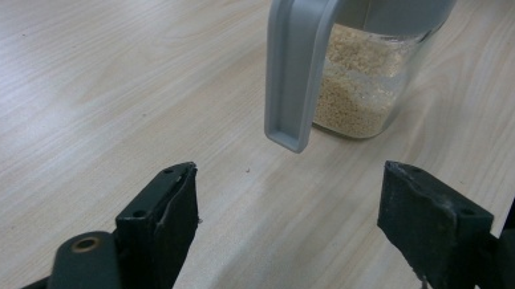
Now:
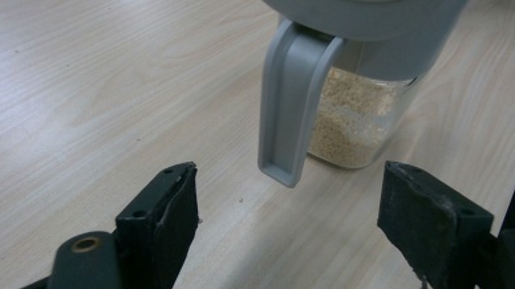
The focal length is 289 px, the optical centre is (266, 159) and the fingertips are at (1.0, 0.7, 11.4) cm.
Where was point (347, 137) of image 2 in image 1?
[355, 102]
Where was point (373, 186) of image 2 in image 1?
[382, 156]
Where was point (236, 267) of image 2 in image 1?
[244, 234]
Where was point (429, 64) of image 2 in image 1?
[441, 18]
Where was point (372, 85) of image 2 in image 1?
[379, 49]
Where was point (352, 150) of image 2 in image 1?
[360, 117]
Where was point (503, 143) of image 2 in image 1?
out of view
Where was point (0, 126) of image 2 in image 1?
[9, 105]
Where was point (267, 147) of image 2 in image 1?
[273, 112]
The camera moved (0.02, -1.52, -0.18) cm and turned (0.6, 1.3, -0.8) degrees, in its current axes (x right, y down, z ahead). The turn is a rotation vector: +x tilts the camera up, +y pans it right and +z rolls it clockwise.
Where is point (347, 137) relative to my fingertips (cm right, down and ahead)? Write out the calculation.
In image 1: (355, 102)
Lens distortion: small
Corrected for the turn = (355, 102) rotated by (-0.6, -1.3, 0.8) degrees = (348, 107)
Parallax in y = 107 - 137 = -30 px
Pixels from centre = 107 - 159 = -52 px
Depth = (focal length * move down - pixels from centre * move ahead) / parallax = (289 * (-1.52) - (-52) * (-0.18)) / (-30) = (-439.28 - 9.36) / (-30) = -448.64 / (-30) = 15.0 cm
Right of the camera = (x - centre x) * depth / focal length = (347 - 266) * 15.0 / 289 = 4.2 cm
Down from the camera = (y - centre y) * depth / focal length = (137 - 159) * 15.0 / 289 = -1.1 cm
From the fingertips = (right, down, depth) - fingertips = (4.2, -1.1, 15.0) - (1.0, 0.7, 11.4) = (3.2, -1.8, 3.6) cm
Would closing now pinch that exact spot? no
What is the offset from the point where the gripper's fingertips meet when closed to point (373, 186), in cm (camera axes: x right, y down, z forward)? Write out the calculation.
In image 1: (382, 156)
Lens distortion: small
Corrected for the turn = (382, 156) rotated by (-0.6, -1.3, 0.8) degrees = (374, 161)
Parallax in y = 161 - 186 = -25 px
Pixels from centre = 161 - 159 = 2 px
Depth = (focal length * move down - pixels from centre * move ahead) / parallax = (289 * (-1.52) - 2 * (-0.18)) / (-25) = (-439.28 - (-0.36)) / (-25) = -438.92 / (-25) = 17.6 cm
Right of the camera = (x - centre x) * depth / focal length = (373 - 266) * 17.6 / 289 = 6.5 cm
Down from the camera = (y - centre y) * depth / focal length = (186 - 159) * 17.6 / 289 = 1.6 cm
From the fingertips = (right, down, depth) - fingertips = (6.5, 1.6, 17.6) - (1.0, 0.7, 11.4) = (5.5, 0.9, 6.2) cm
Would closing now pinch that exact spot? no
